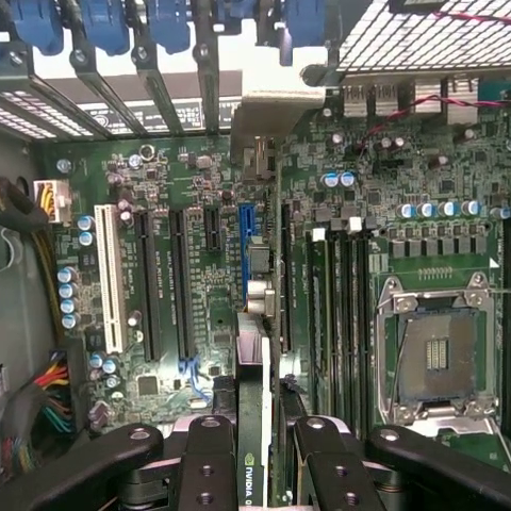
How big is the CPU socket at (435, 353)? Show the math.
Actual span ~ 9.0 cm
Edge pixels: (433, 291), (438, 434)
Span in pixels = sqrt((438 - 433)**2 + (434 - 291)**2) = 143 px
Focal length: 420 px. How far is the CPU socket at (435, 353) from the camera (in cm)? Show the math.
Distance = focal length * actual span / span in pixels = 420 * 9.0 / 143 = 26.4 cm
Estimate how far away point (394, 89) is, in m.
0.23
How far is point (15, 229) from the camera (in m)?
0.19
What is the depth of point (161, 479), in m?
0.09
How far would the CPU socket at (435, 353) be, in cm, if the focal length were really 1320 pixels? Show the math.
Distance = focal length * actual span / span in pixels = 1320 * 9.0 / 143 = 83.1 cm
